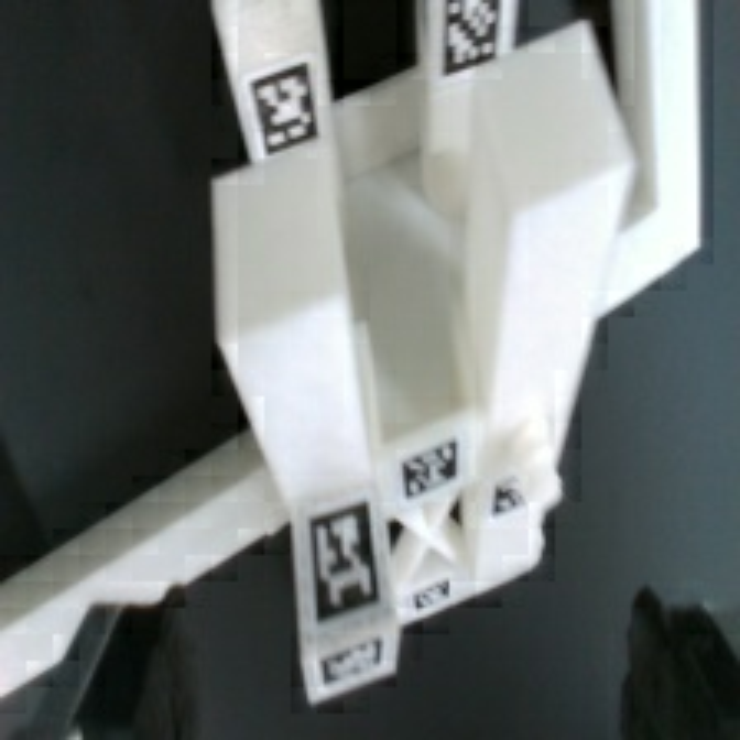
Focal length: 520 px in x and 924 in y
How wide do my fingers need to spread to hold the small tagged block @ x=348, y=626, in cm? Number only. 2.9
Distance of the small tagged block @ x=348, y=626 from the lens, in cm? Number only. 16.8
